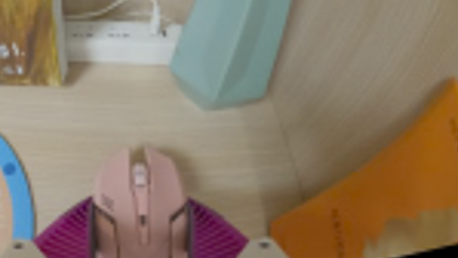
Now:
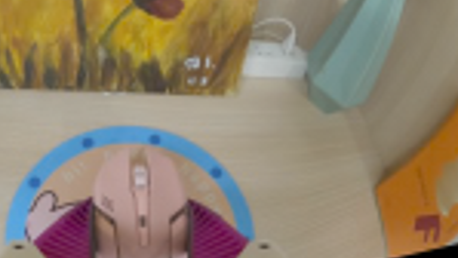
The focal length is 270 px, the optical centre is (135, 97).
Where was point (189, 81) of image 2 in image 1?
[5, 70]
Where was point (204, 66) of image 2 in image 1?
[13, 53]
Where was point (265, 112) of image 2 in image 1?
[103, 105]
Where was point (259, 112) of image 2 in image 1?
[94, 104]
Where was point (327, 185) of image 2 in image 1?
hidden
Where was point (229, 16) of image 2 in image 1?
out of view
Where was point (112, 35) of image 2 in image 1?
out of view
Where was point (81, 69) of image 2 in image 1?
out of view
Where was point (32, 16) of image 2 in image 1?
out of view
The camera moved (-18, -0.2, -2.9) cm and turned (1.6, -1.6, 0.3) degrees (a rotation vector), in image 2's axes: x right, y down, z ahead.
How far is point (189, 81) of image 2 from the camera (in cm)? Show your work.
Same point in image 1: (5, 70)
Lens distortion: too large to triangulate
Estimated depth ≈ 28.1 cm
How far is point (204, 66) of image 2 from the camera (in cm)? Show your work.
Same point in image 1: (13, 53)
Lens distortion: too large to triangulate
Estimated depth ≈ 27.0 cm
